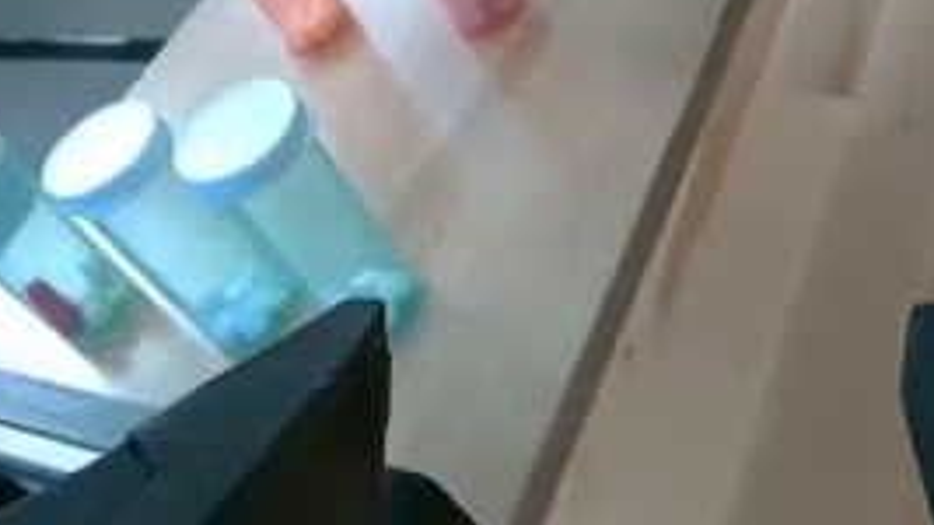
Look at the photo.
Is the white cap near column 246, row 134 closer to the image's right edge than to its left edge?
Answer: No.
The white cap near column 246, row 134 sits toward which compass direction, west or east, if this photo was taken with the camera level and looking north?
Answer: West.
